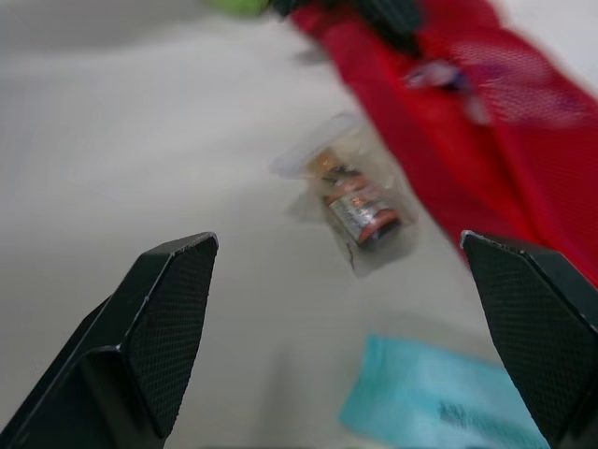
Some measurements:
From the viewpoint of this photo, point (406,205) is 20.7 cm away.
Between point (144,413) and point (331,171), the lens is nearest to point (144,413).
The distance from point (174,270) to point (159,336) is 1.3 cm.
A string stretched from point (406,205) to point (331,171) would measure 4.7 cm.
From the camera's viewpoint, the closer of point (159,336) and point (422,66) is point (159,336).
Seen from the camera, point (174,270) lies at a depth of 7.3 cm.
